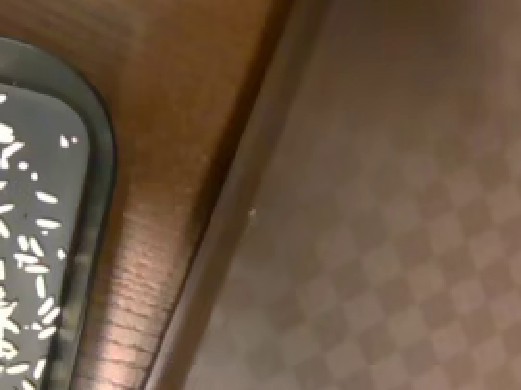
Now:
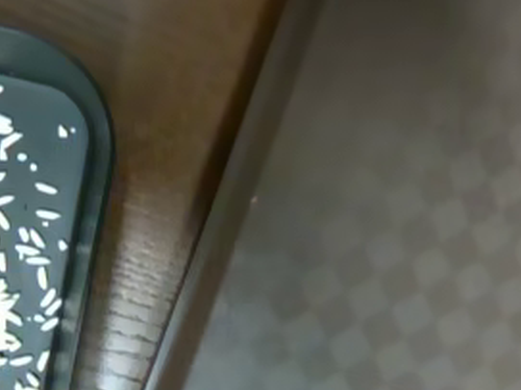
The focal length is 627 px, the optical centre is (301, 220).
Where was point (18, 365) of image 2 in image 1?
[14, 373]
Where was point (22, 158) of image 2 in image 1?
[23, 167]
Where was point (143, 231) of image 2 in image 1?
[141, 241]
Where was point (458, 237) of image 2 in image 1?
[454, 251]
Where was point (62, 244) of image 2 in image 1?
[61, 253]
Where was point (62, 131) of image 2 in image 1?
[64, 141]
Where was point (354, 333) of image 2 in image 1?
[350, 345]
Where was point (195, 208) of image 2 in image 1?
[194, 219]
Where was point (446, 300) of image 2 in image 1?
[441, 314]
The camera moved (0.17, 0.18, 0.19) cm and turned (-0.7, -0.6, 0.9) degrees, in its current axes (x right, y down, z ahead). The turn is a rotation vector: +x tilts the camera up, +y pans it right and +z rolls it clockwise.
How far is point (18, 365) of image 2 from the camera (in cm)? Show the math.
Same point in image 1: (14, 373)
Lens distortion: small
Corrected for the turn = (14, 373) rotated by (0.7, 0.6, -0.9) degrees = (25, 369)
Disparity in x = 25 - 18 = 7 px, too small to triangulate
Depth by eye ≈ 19.1 cm
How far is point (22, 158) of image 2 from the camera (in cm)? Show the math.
Same point in image 1: (23, 167)
Lens distortion: small
Corrected for the turn = (23, 167) rotated by (0.7, 0.6, -0.9) degrees = (30, 164)
Disparity in x = 30 - 22 = 8 px, too small to triangulate
Depth by eye ≈ 18.3 cm
